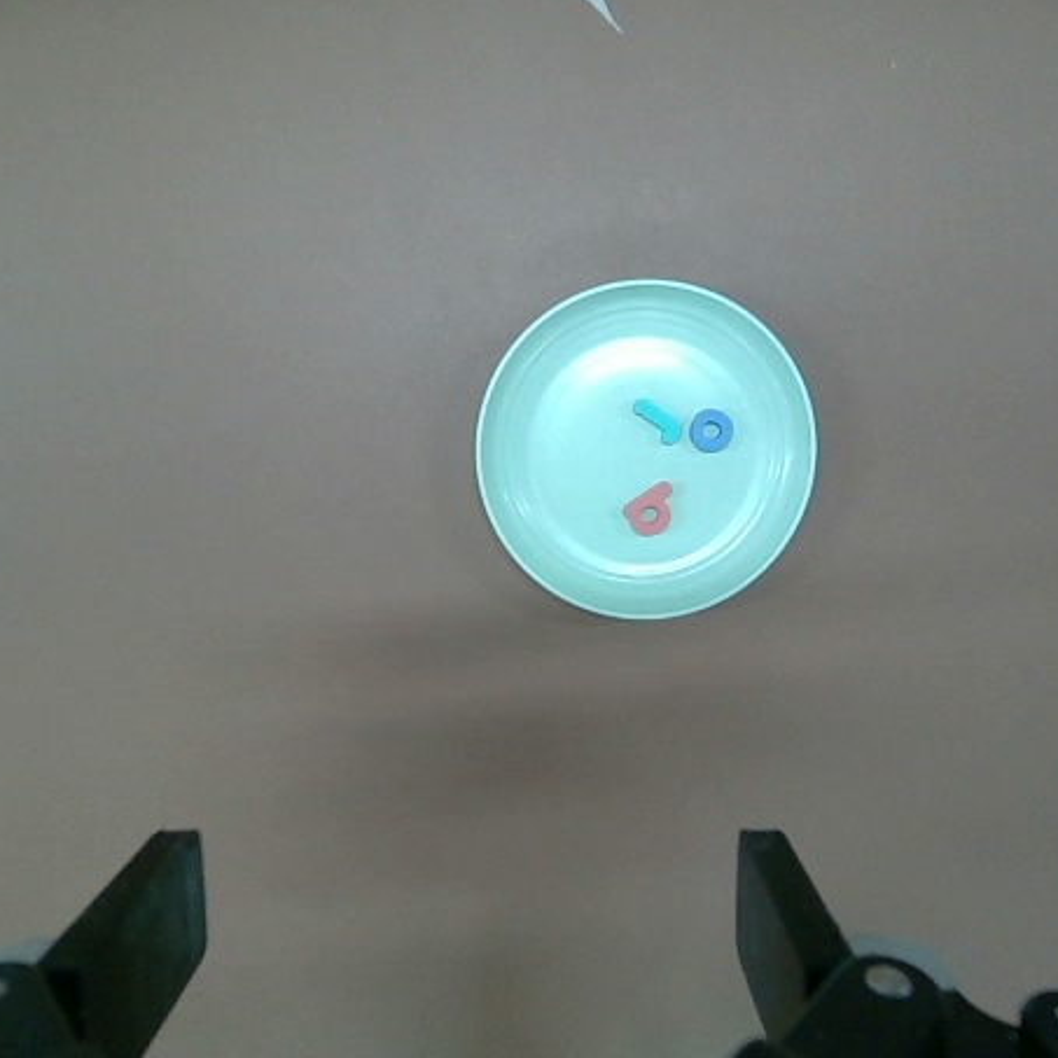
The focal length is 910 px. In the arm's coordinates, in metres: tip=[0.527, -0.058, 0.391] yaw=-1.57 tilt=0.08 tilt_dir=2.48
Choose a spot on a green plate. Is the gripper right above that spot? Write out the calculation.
Green plate: at (634, 358)
Going straight down, the gripper lands at: (543, 517)
Offset right in the image: about 0.055 m
Offset up in the image: about 0.093 m
Image right, in the arm's axes = (cos(yaw), sin(yaw)) = (cos(-1.57), sin(-1.57)) = (0.001, -1.000)
Image up, in the arm's axes = (-sin(yaw), cos(yaw)) = (1.000, 0.001)
Move = offset right * image right + offset up * image up = 0.055 * (0.001, -1.000) + 0.093 * (1.000, 0.001) = (0.093, -0.055) m
Goal = tip + move = (0.527, -0.058) + (0.093, -0.055) = (0.620, -0.113) m
Length of the move = sqrt(0.093^2 + (-0.055)^2) = 0.108 m
Lined up (within 0.02 m)? 0.108 >= 0.02, so no
